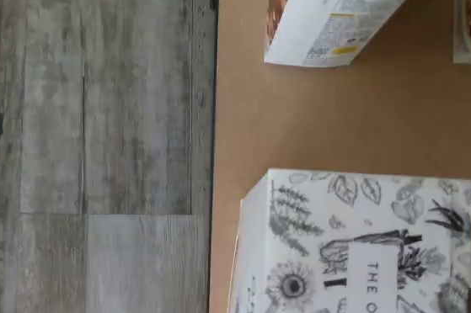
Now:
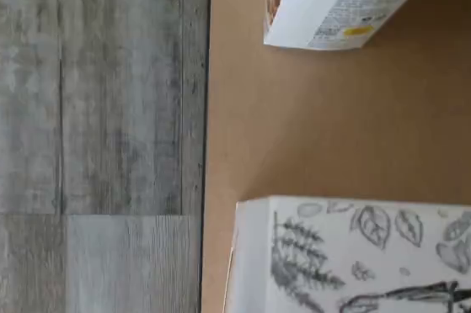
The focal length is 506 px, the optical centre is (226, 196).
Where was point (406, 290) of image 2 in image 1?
[369, 236]
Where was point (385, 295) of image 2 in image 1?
[353, 240]
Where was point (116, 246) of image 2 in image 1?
[132, 242]
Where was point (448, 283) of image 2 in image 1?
[400, 231]
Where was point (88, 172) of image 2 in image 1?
[107, 176]
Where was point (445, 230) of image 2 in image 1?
[398, 193]
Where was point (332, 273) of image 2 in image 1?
[314, 224]
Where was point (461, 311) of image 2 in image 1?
[410, 251]
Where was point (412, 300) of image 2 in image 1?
[373, 243]
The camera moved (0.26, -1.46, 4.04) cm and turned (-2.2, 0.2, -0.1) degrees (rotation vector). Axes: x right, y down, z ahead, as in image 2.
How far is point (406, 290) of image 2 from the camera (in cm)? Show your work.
Same point in image 1: (369, 236)
Lens distortion: small
With the camera's turn undone = (369, 236) rotated by (2.2, -0.2, 0.1) degrees = (367, 217)
Disparity in y = 217 - 290 = -73 px
Pixels from centre = 217 - 196 = 21 px
Depth = (focal length * move down - pixels from centre * move ahead) / disparity = (506 * (-1.46) - 21 * 4.04) / (-73) = (-738.76 - 84.84) / (-73) = -823.6 / (-73) = 11.3 cm
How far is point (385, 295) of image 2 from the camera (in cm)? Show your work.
Same point in image 1: (353, 240)
Lens distortion: small
With the camera's turn undone = (353, 240) rotated by (2.2, -0.2, 0.1) degrees = (351, 221)
Disparity in y = 221 - 295 = -74 px
Pixels from centre = 221 - 196 = 25 px
Depth = (focal length * move down - pixels from centre * move ahead) / disparity = (506 * (-1.46) - 25 * 4.04) / (-74) = (-738.76 - 101) / (-74) = -839.76 / (-74) = 11.3 cm
